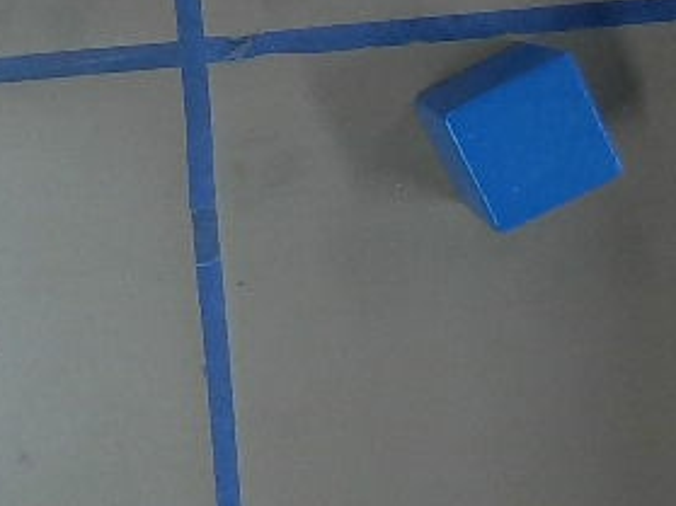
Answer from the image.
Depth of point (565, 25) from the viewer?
Close to 0.445 m.

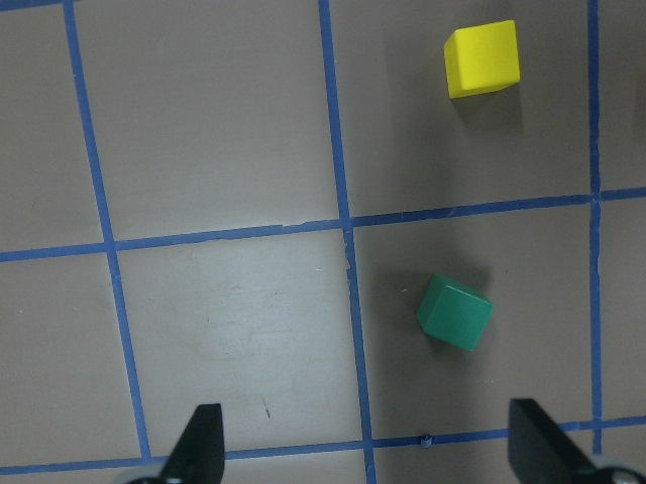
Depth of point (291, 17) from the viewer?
Close to 0.432 m.

